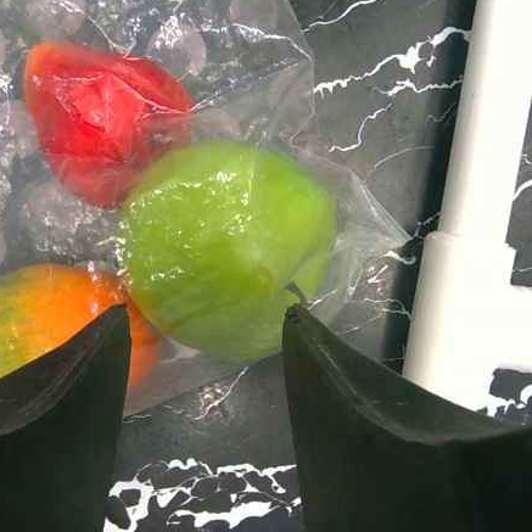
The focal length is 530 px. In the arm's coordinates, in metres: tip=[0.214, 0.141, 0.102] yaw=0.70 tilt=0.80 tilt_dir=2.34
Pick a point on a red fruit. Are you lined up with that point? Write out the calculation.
Red fruit: at (108, 105)
Where the gripper would land if lowered vertically: (207, 304)
Gap right in the image ≈ -0.035 m
Gap up in the image ≈ 0.064 m
Image right, in the arm's axes = (cos(yaw), sin(yaw)) = (cos(0.70), sin(0.70)) = (0.765, 0.644)
Image up, in the arm's axes = (-sin(yaw), cos(yaw)) = (-0.644, 0.765)
Move = gap right * image right + gap up * image up = -0.035 * (0.765, 0.644) + 0.064 * (-0.644, 0.765) = (-0.068, 0.026) m
Goal = tip + move = (0.214, 0.141) + (-0.068, 0.026) = (0.146, 0.167) m
Distance to move = sqrt((-0.068)^2 + 0.026^2) = 0.073 m
Lined up (within 0.02 m)? 0.073 >= 0.02, so no
